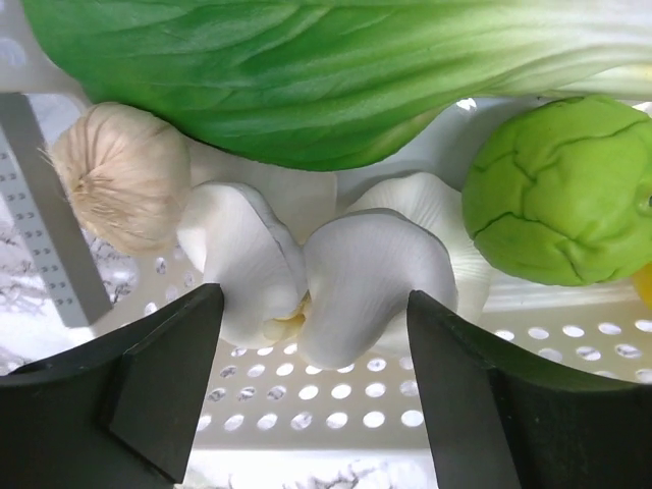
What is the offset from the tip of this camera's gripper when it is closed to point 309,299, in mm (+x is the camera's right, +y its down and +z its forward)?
(-1, 0, 0)

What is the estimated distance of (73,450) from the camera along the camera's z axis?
0.065m

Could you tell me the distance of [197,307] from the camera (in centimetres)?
12.2

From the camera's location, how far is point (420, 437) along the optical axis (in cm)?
14.9

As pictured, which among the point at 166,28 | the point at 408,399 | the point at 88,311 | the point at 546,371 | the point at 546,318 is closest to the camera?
the point at 546,371

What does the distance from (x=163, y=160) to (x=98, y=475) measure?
0.296ft

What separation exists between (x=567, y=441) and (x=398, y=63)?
101 mm

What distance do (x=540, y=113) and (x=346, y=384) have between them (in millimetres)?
127

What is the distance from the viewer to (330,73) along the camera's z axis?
115 mm

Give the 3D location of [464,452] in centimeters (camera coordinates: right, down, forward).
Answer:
(3.0, 4.5, 8.7)

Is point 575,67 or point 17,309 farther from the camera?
point 17,309

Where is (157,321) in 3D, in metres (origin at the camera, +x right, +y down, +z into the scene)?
(-0.045, 0.019, 0.105)

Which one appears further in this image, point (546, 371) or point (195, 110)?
point (195, 110)

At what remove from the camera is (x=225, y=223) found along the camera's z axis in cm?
14.1

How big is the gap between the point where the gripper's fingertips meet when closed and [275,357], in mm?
55

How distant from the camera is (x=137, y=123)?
0.400 ft

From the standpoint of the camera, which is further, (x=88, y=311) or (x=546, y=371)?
(x=88, y=311)

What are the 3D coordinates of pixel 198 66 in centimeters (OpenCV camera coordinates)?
(-3.8, -5.3, 11.6)

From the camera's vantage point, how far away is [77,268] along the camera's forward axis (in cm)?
13.6

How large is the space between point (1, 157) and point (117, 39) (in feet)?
0.165

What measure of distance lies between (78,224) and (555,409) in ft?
0.483

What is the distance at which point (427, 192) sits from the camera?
0.158 metres

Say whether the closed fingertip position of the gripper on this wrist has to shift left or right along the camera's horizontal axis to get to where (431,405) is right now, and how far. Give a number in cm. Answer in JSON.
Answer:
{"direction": "right", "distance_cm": 3.6}

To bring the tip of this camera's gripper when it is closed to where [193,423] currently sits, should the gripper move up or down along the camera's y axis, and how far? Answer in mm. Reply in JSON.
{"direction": "down", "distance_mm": 34}

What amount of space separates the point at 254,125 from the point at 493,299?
0.483 ft

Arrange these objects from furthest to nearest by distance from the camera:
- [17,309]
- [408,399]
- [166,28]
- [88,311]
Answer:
1. [17,309]
2. [408,399]
3. [88,311]
4. [166,28]

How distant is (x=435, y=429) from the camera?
4.33 inches
